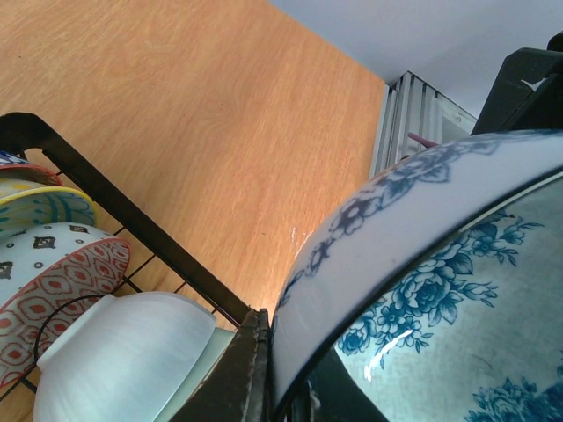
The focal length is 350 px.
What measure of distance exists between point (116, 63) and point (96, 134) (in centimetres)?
9.6

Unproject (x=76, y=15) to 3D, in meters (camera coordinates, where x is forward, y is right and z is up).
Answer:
(0.381, -0.226, 0.216)

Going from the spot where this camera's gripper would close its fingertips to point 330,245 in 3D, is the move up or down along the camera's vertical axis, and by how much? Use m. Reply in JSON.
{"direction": "up", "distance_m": 0.027}

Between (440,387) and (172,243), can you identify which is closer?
(440,387)

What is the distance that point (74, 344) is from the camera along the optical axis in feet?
0.61

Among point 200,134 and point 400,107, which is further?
point 400,107

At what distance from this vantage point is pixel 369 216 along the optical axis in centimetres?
6.1

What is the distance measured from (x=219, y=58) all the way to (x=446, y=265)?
42.0cm

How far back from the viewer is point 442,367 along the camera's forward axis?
0.12 metres

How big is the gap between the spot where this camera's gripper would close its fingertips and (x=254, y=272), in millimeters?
265

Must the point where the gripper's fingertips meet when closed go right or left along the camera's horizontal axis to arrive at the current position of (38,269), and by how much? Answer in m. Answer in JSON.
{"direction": "left", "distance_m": 0.122}

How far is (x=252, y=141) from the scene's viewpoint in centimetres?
42.1

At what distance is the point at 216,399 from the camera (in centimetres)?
5.2

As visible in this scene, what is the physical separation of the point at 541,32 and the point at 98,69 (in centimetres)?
63.8

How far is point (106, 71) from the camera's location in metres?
0.37

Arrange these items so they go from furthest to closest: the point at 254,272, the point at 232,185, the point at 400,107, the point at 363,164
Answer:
the point at 400,107 > the point at 363,164 > the point at 232,185 > the point at 254,272

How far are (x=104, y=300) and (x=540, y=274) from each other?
0.22 metres

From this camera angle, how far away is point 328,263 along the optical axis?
62mm

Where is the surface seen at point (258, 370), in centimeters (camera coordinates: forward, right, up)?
(6.2, -0.4, -2.9)

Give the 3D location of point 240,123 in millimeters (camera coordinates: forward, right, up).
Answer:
(424, -47, 105)

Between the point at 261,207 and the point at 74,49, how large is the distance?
10.33 inches

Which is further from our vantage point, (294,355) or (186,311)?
(186,311)

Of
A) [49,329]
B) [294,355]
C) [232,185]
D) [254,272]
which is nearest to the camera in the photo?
[294,355]

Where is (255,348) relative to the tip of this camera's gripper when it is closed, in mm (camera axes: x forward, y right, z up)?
(-27, -5, 6)

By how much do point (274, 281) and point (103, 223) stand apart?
6.90 inches

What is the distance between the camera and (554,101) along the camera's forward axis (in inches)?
4.69

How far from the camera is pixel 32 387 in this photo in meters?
0.24
